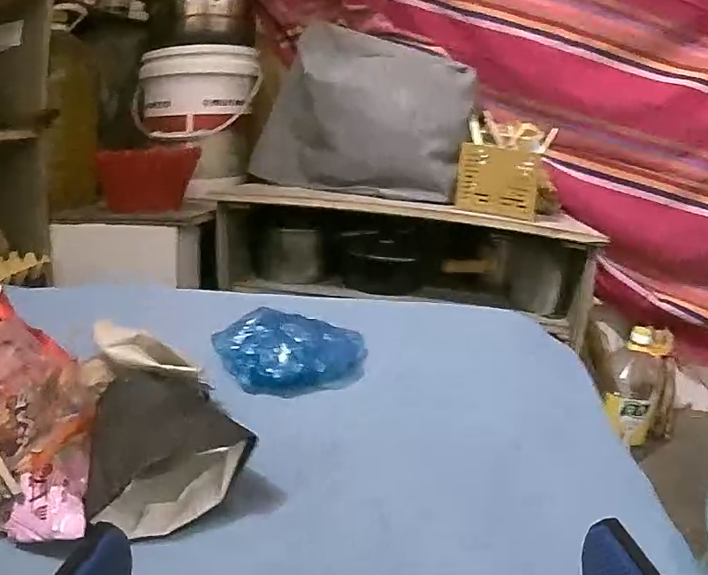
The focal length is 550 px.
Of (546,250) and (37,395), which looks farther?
(546,250)

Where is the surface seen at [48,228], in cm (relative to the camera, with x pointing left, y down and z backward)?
(62.9, -14.4, -100.6)

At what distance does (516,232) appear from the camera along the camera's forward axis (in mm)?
1111

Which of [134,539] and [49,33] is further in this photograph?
[49,33]

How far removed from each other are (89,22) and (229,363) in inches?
47.50

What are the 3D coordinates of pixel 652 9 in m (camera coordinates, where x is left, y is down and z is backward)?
(-0.767, -0.765, -1.144)

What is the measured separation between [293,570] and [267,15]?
1435 mm

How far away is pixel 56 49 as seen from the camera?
985mm

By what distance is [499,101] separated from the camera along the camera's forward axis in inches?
51.08

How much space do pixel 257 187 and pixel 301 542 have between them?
101.4cm

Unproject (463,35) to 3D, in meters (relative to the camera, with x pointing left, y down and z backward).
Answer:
(-0.274, -0.652, -1.273)

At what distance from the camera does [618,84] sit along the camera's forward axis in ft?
4.022

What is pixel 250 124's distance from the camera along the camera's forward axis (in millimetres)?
1294

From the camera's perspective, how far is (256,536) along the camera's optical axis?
24.1 cm

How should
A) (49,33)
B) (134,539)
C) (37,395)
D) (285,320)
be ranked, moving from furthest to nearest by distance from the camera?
1. (49,33)
2. (285,320)
3. (37,395)
4. (134,539)

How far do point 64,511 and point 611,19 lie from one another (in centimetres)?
148.9

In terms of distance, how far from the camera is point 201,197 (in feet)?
3.751

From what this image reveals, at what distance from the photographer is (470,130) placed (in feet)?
3.491

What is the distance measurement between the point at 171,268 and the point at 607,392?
102.7 centimetres

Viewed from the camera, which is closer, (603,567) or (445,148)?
(603,567)

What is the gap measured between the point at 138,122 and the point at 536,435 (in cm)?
121.5

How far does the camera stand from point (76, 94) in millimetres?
1086

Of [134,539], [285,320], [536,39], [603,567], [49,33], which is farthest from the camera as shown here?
[536,39]
